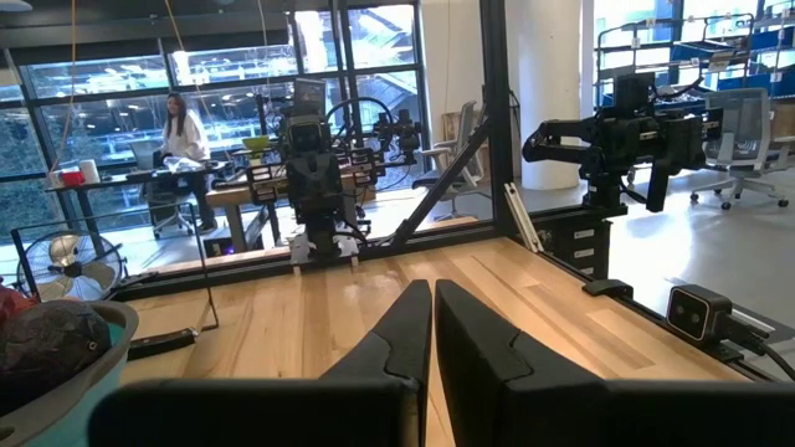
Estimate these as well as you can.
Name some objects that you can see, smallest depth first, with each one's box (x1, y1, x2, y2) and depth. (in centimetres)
- blue storage bin: [0, 302, 138, 447], 22.1 cm
- black camera: [666, 284, 733, 345], 39.7 cm
- black knife handle: [128, 328, 198, 361], 44.5 cm
- black drawer cabinet: [537, 219, 612, 279], 84.2 cm
- gray office chair: [691, 88, 790, 210], 346.5 cm
- blue storage bin: [752, 27, 795, 50], 367.9 cm
- metal shelving rack: [594, 14, 756, 108], 377.4 cm
- blue storage bin: [671, 41, 748, 68], 398.3 cm

